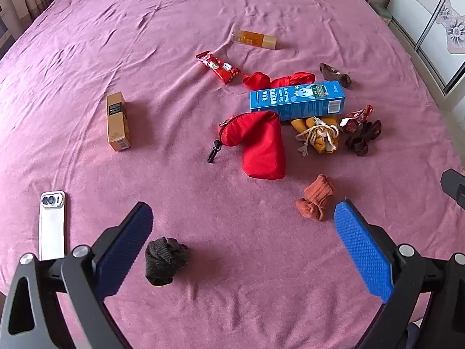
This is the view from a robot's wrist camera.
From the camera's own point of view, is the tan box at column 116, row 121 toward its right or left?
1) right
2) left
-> 2)
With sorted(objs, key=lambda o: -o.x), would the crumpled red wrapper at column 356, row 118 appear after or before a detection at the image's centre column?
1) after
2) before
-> 2)
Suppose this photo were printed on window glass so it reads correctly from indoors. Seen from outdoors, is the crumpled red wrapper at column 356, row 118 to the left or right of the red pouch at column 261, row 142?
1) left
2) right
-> 1)
